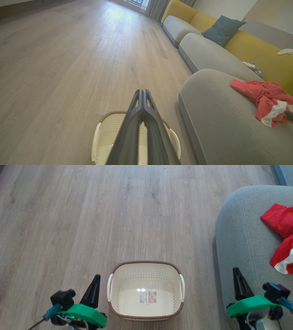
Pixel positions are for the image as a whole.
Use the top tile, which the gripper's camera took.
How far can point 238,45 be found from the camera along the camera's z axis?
57.97 inches

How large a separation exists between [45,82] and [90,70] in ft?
0.834

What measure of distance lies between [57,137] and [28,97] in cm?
25.3

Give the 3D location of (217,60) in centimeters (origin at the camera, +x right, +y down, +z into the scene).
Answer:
(69.3, -18.1, 107.5)

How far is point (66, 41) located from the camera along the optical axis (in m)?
0.927

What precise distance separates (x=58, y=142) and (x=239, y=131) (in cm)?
67.0

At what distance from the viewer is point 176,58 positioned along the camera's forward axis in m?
1.584

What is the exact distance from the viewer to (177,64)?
4.667 ft

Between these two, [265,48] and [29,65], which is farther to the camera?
[265,48]

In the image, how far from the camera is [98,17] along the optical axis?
1637mm

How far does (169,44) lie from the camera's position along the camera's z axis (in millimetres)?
1969

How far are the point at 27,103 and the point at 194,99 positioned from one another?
80.8 cm

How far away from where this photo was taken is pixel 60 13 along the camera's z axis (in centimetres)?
128.2

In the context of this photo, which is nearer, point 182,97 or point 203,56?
point 182,97

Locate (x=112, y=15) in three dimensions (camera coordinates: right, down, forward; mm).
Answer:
(-592, -1129, 1988)

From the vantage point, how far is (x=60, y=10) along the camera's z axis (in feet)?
4.399

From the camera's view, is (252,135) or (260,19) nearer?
(252,135)
